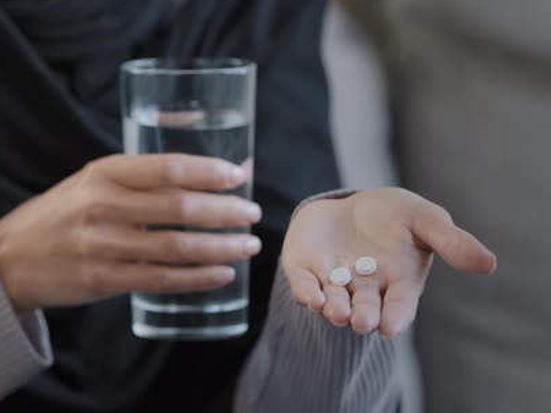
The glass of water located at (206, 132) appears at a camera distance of 701 mm.
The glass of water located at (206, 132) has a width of 66 mm.
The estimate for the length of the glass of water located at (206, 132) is 143 mm.
